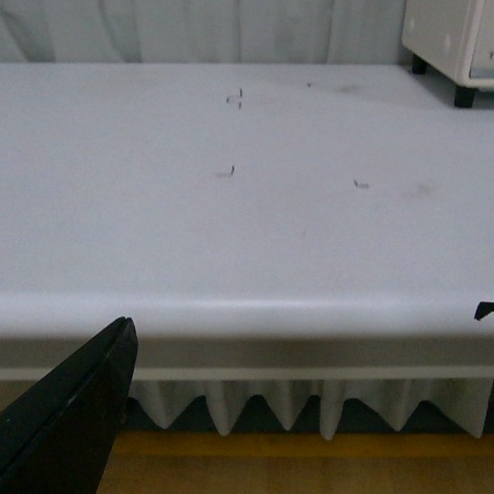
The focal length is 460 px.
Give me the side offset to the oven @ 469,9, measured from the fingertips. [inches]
Close to 6.9 inches right.
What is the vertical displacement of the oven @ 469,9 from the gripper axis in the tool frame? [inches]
1.1 inches up.
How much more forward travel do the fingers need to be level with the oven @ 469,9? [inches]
Approximately 15.3 inches.
